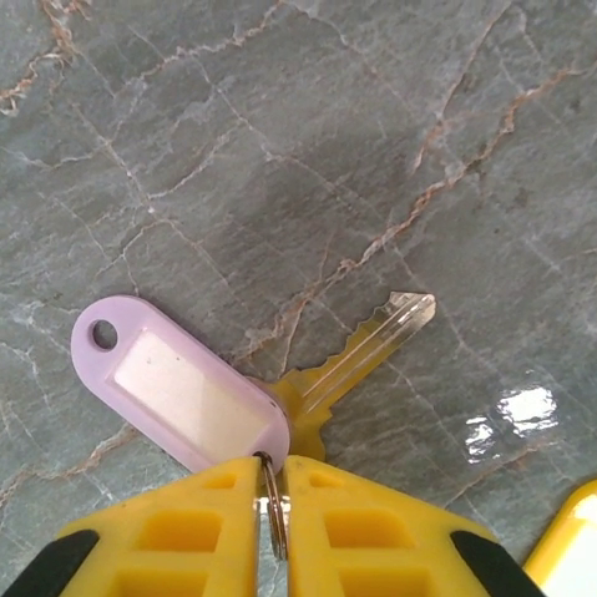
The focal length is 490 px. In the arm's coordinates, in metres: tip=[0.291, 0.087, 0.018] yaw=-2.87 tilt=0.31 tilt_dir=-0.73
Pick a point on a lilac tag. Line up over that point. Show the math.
Lilac tag: at (180, 386)
Where the gripper would land: (277, 464)
Offset right in the image ≈ -0.018 m
Offset up in the image ≈ 0.016 m
Image right, in the arm's axes = (cos(yaw), sin(yaw)) = (cos(-2.87), sin(-2.87)) = (-0.963, -0.268)
Image up, in the arm's axes = (-sin(yaw), cos(yaw)) = (0.268, -0.963)
Move = offset right × image right + offset up × image up = -0.018 × (-0.963, -0.268) + 0.016 × (0.268, -0.963) = (0.022, -0.011) m
New position = tip + move = (0.291, 0.087) + (0.022, -0.011) = (0.313, 0.076) m
Length of the move = √(0.022² + (-0.011)²) = 0.025 m
Lined up before the move (within 0.02 m)? 0.025 ≥ 0.02, so no
